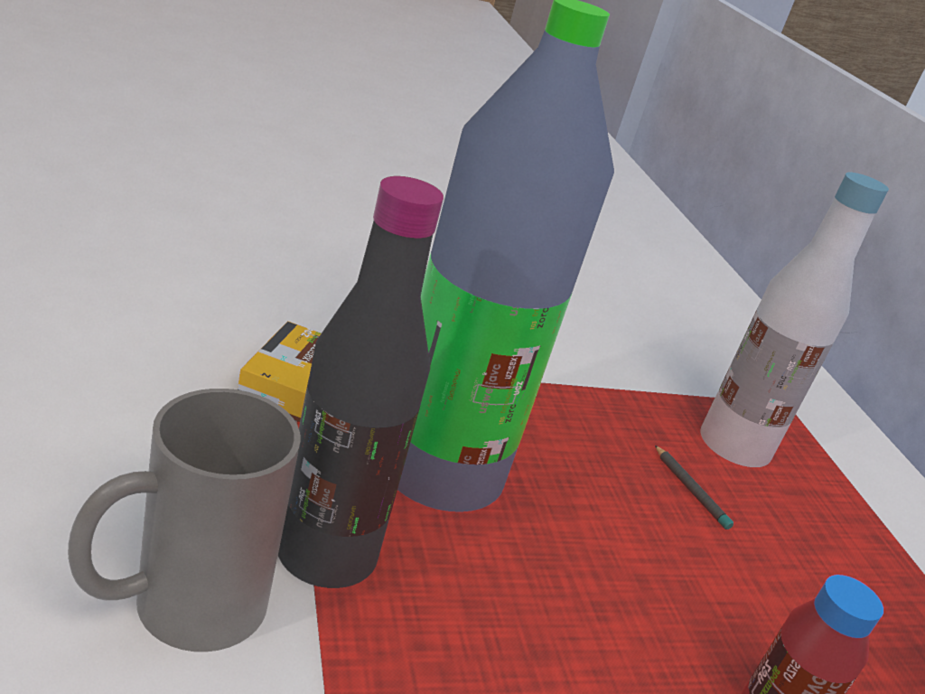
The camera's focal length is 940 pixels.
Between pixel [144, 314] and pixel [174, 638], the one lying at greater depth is pixel [144, 314].
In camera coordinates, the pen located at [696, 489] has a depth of 679 millimeters.
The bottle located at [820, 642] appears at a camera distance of 473 millimeters.
